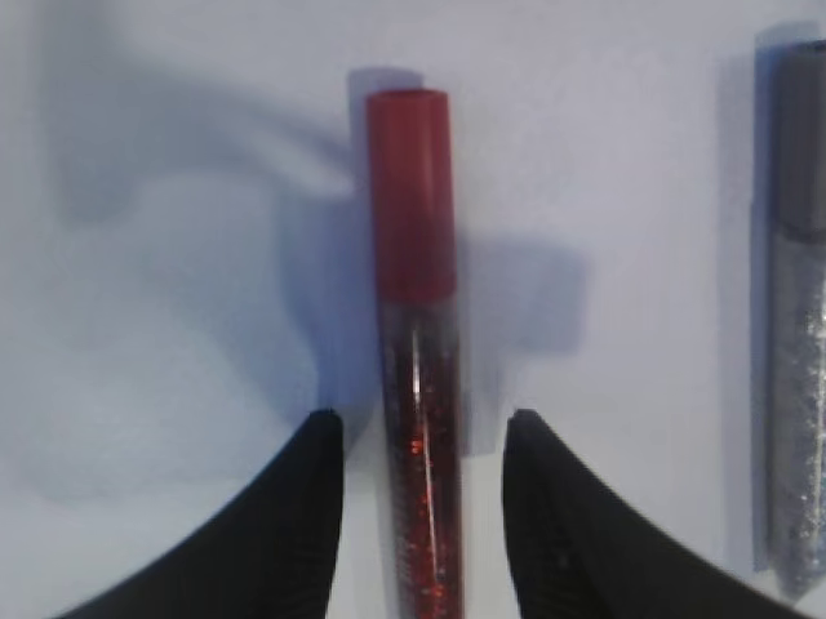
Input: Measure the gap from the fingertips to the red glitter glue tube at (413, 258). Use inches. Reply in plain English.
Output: The red glitter glue tube at (413, 258) sits 1.7in from the gripper's fingertips.
